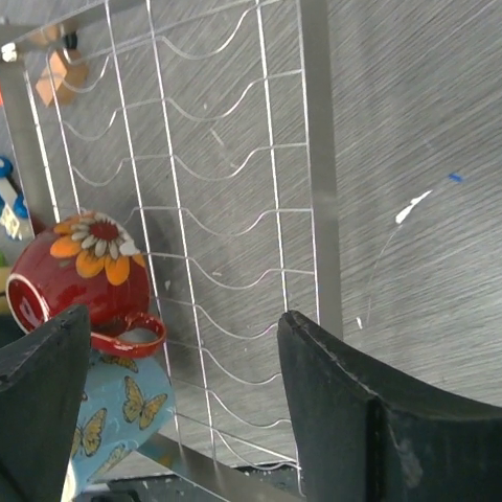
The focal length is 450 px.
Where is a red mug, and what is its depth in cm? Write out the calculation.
Position in the image: (78, 267)
Opposite edges: (12, 314), (146, 275)
Apparent size = √((146 − 12)² + (314 − 275)²) = 140 px
Physical size ≈ 11.2 cm
Depth = focal length × physical size / apparent size = 450 × 11.2 / 140 = 36.0 cm
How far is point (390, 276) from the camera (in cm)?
29.2
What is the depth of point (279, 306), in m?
0.358
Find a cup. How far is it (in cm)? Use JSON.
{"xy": [128, 402], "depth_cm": 36.2}
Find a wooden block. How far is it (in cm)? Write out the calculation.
Position in the image: (69, 73)
Opposite edges: (49, 105), (76, 50)
Apparent size = √((76 − 49)² + (105 − 50)²) = 61 px
Physical size ≈ 5.7 cm
Depth = focal length × physical size / apparent size = 450 × 5.7 / 61 = 42.0 cm
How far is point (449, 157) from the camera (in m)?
0.249
